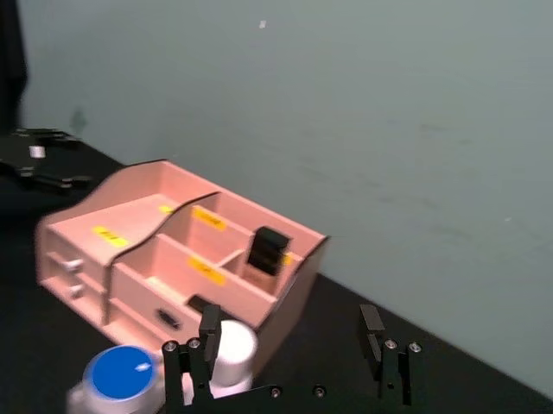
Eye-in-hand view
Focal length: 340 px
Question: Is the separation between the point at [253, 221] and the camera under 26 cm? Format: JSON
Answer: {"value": false}

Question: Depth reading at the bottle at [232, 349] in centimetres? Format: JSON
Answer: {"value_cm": 22.0}

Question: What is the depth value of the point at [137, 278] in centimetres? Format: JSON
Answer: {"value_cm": 33.6}

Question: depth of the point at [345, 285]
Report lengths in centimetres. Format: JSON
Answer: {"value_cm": 59.8}

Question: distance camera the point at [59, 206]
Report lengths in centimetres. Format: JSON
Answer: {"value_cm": 57.4}

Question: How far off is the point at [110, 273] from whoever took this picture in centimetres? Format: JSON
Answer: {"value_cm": 34.9}

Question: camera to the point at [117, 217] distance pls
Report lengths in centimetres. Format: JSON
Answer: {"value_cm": 43.7}

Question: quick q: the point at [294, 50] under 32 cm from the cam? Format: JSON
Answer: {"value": false}

